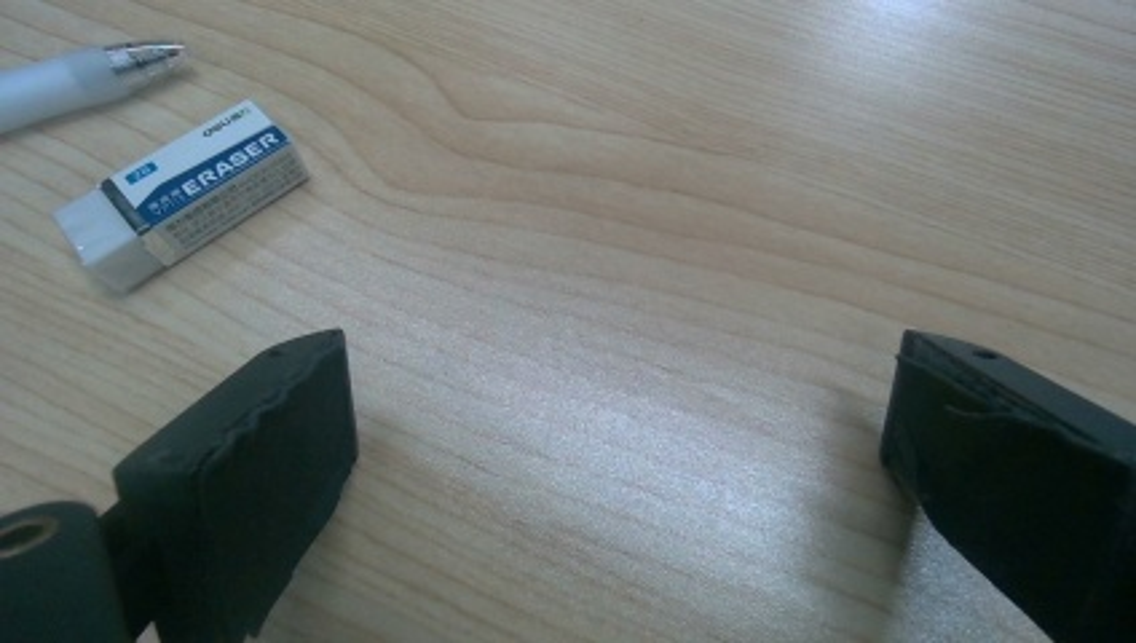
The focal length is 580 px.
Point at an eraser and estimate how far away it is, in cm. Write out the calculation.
Position in the image: (199, 186)
Endpoints: (78, 257), (288, 134)
Size in the image = sqrt((288 - 78)^2 + (257 - 134)^2) = 243 px
Actual size: about 4.4 cm
Depth = focal length * actual size / size in the image = 580 * 4.4 / 243 = 10.5 cm
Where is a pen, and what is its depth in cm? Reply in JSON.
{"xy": [92, 76], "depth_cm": 13.1}
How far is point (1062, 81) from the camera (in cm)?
13.9
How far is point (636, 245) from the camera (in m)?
0.119
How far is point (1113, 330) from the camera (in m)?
0.110
